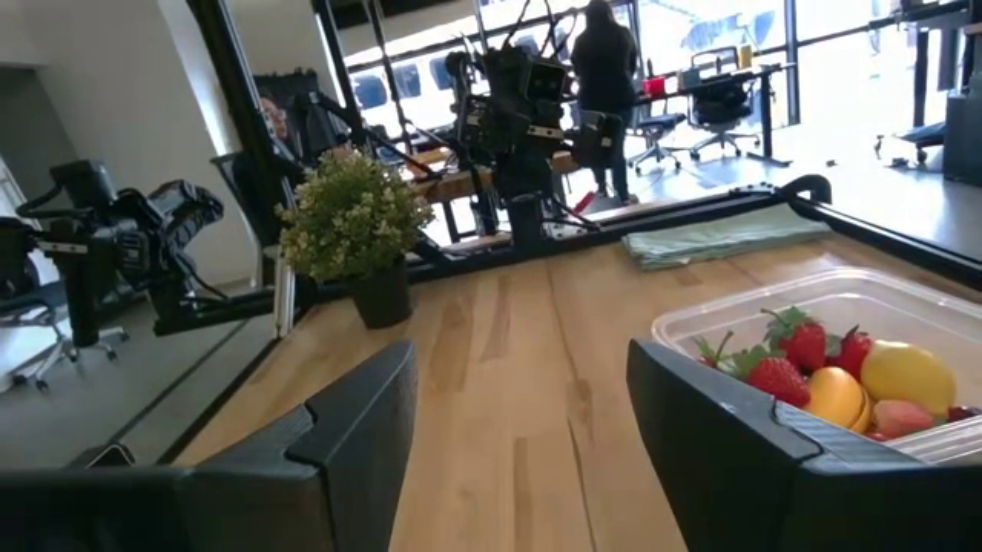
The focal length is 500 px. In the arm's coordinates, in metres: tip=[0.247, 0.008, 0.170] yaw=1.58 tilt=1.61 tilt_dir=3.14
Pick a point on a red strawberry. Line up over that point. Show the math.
Red strawberry: at (847, 358)
Where the gripper would land: below the image
Gap right in the image ≈ 0.206 m
Gap up in the image ≈ 0.206 m
Image right, in the arm's axes = (cos(yaw), sin(yaw)) = (cos(1.58), sin(1.58)) = (-0.009, 1.000)
Image up, in the arm's axes = (-sin(yaw), cos(yaw)) = (-1.000, -0.009)
Move = gap right * image right + gap up * image up = 0.206 * (-0.009, 1.000) + 0.206 * (-1.000, -0.009) = (-0.208, 0.204) m
Target = tip + move = (0.247, 0.008) + (-0.208, 0.204) = (0.039, 0.212) m
Distance to move = sqrt((-0.208)^2 + 0.204^2) = 0.291 m
Lined up before moving (within 0.02 m)? 0.291 >= 0.02, so no
